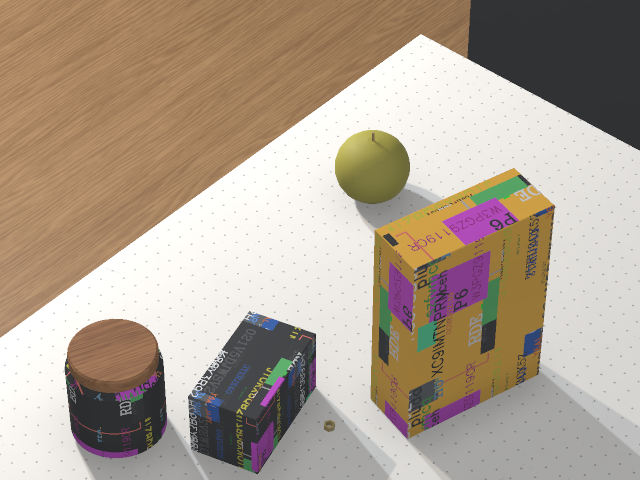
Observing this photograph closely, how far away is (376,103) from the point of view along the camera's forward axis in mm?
2458

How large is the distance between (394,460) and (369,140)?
0.371 meters

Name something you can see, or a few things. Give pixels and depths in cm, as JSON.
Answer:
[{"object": "box", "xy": [252, 392], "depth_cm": 205.0}]

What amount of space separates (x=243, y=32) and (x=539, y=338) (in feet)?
5.179

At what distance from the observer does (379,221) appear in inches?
91.40

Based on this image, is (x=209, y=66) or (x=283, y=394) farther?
(x=209, y=66)

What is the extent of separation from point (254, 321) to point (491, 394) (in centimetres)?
23.2

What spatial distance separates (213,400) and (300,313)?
0.210 metres

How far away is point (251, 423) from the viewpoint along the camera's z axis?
6.663 ft

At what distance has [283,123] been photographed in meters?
3.456

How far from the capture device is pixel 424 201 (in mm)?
2344

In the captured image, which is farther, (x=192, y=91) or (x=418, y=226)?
(x=192, y=91)

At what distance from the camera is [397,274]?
1.990 metres

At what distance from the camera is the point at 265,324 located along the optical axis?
2.112m

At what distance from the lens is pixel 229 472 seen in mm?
2076

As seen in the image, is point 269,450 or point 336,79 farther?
point 336,79

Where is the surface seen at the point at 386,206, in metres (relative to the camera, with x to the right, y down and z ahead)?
(0.068, -0.034, 2.338)

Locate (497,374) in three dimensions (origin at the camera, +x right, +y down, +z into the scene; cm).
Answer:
(16.4, 12.4, 212.6)
